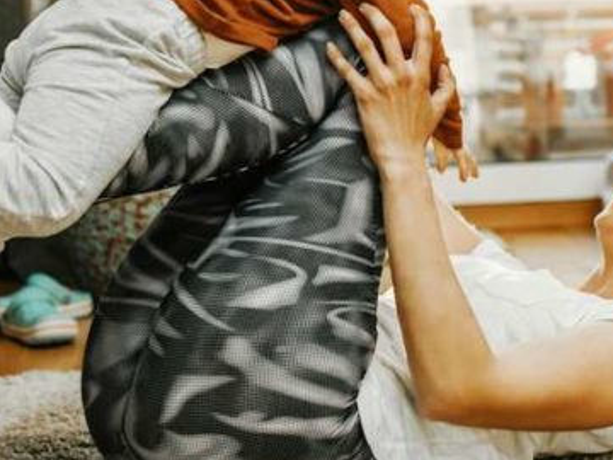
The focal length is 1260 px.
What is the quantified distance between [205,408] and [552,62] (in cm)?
271

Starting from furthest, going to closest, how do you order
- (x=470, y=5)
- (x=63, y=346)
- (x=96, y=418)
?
(x=470, y=5) > (x=63, y=346) > (x=96, y=418)

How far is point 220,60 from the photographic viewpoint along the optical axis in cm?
140

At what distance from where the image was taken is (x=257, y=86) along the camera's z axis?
1410 mm

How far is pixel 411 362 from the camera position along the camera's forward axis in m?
1.38

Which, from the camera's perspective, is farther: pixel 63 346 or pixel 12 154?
pixel 63 346

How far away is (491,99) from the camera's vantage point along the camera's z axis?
3832 mm

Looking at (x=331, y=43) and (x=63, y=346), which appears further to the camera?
(x=63, y=346)

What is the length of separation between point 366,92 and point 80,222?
1.49 m

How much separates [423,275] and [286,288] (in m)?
0.15

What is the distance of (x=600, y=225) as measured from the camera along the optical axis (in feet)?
5.57

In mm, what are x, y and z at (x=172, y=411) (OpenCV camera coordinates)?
(-144, 195, 1398)

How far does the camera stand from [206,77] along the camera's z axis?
142 centimetres

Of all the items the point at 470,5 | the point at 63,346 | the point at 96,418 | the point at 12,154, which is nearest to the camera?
the point at 12,154

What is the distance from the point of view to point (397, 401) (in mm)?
1501

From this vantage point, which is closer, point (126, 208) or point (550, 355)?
point (550, 355)

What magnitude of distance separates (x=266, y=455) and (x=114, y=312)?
0.26 meters

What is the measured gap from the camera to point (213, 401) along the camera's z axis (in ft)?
4.54

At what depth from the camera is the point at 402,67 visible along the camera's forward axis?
1.39 meters

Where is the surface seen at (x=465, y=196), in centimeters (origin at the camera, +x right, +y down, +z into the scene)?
(47, -10, 371)

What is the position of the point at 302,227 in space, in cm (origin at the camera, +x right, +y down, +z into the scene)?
(0, 0, 139)

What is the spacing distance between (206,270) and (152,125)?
0.56ft

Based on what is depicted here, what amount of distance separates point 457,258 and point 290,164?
387 millimetres
